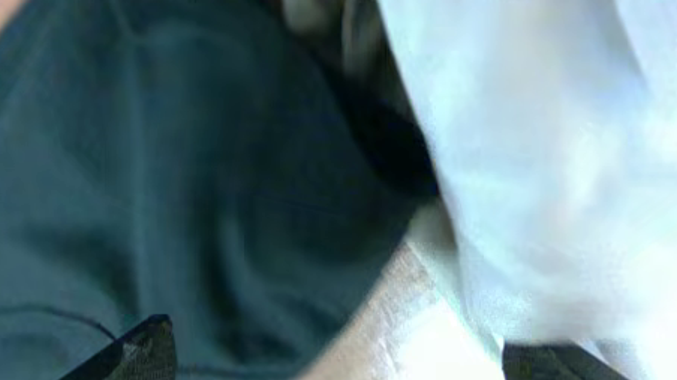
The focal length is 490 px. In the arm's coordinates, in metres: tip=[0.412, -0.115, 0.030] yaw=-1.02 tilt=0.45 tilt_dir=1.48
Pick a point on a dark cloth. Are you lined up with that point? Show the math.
Dark cloth: pixel (155, 183)
Going straight down, the gripper lands at: (390, 279)
Offset right in the picture ≈ -0.074 m
Offset up in the picture ≈ 0.022 m
Picture right, in the arm's axes = (cos(yaw), sin(yaw)) = (cos(-1.02), sin(-1.02)) = (0.523, -0.852)
Picture up, in the arm's axes = (-sin(yaw), cos(yaw)) = (0.852, 0.523)
Move = offset right · picture right + offset up · picture up = -0.074 · (0.523, -0.852) + 0.022 · (0.852, 0.523) = (-0.020, 0.075) m
Target = tip + move = (0.412, -0.115) + (-0.020, 0.075) = (0.392, -0.040) m
Distance to move = √((-0.020)² + 0.075²) = 0.078 m
Lined up (within 0.02 m)? 0.078 ≥ 0.02, so no
